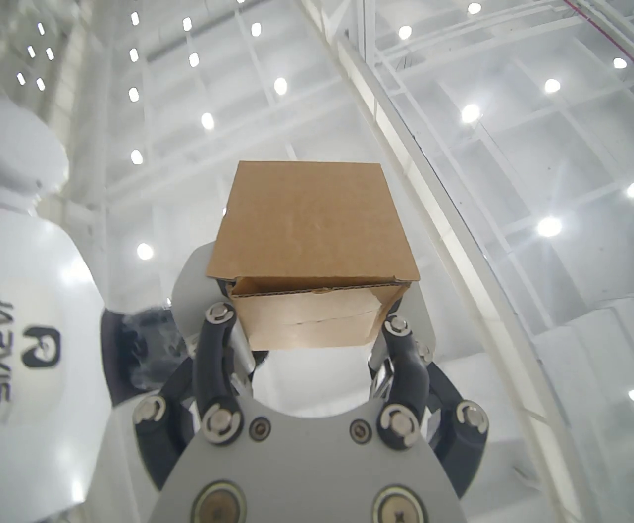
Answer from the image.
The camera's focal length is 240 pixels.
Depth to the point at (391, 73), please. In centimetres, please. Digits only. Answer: 640.8
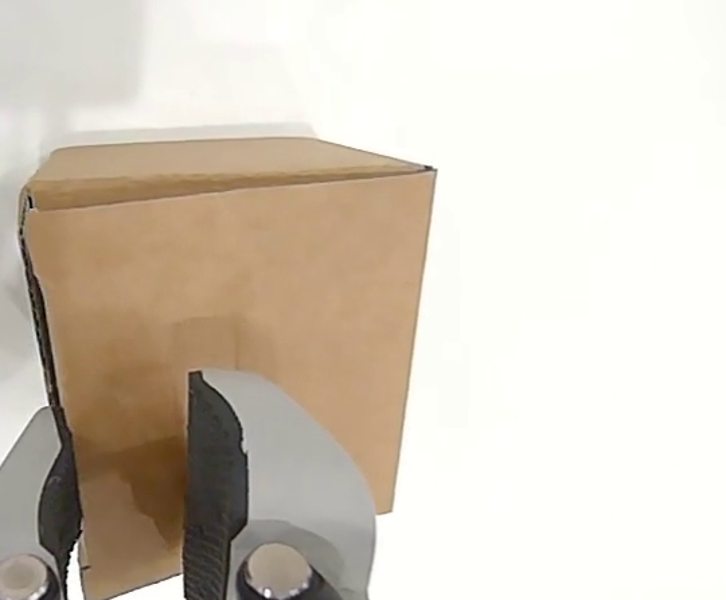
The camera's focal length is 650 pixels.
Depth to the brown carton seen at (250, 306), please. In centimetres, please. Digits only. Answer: 12.7
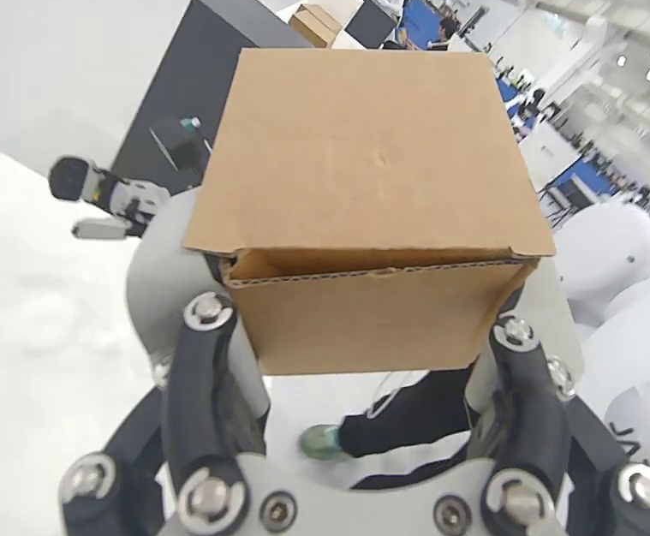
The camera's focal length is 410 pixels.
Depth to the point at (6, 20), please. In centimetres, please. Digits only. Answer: 184.4
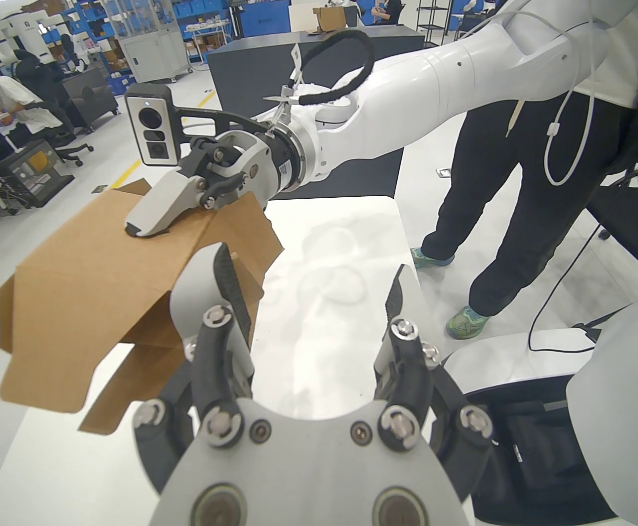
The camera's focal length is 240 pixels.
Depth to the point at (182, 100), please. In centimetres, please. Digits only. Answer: 349.4
